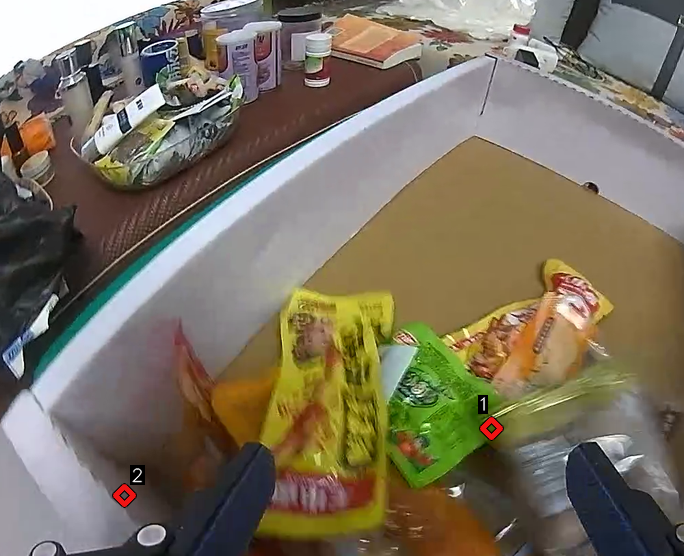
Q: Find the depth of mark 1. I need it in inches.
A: 7.3
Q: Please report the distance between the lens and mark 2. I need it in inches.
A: 4.5
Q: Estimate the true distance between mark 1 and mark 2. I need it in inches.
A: 6.5
